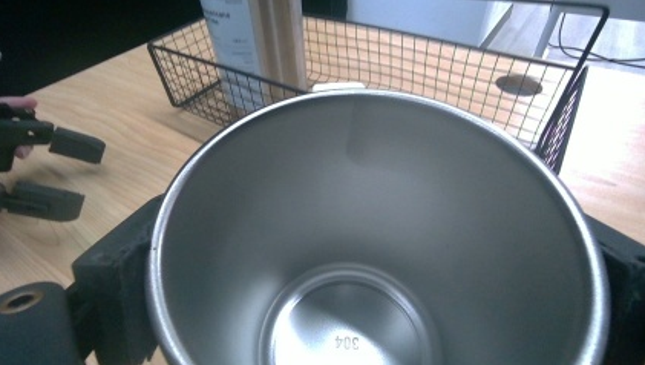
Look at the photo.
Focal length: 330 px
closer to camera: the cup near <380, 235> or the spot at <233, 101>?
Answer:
cup near <380, 235>
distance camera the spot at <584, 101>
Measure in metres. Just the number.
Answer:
0.360
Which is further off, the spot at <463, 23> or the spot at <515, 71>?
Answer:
spot at <463, 23>
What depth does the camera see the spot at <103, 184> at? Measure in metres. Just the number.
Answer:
0.311
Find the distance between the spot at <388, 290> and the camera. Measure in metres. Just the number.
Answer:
0.108
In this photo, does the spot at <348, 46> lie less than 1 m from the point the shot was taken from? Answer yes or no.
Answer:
Yes
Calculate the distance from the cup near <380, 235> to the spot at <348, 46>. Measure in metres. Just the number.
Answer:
0.447
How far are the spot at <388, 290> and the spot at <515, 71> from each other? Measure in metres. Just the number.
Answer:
0.417
